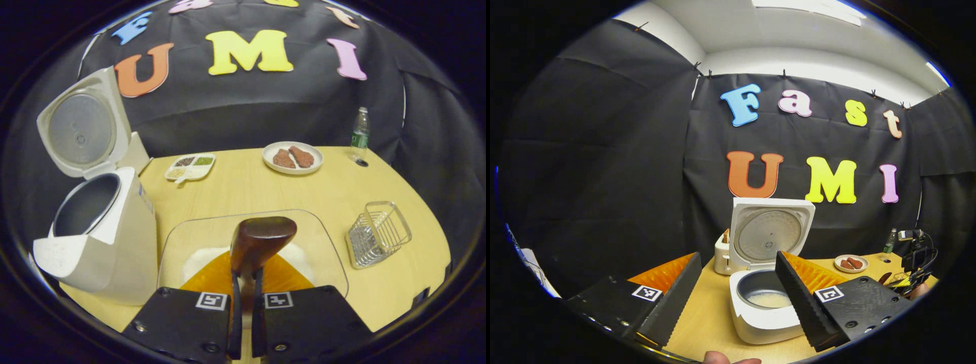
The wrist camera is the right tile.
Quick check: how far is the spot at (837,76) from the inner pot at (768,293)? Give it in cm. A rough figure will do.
157 centimetres.
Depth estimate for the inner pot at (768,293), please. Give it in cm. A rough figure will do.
38 centimetres.
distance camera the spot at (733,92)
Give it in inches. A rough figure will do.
35 inches.
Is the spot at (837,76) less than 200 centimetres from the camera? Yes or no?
Yes.
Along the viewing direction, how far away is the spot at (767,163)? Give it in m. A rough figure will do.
0.85 metres.
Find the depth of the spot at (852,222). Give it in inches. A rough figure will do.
29 inches.
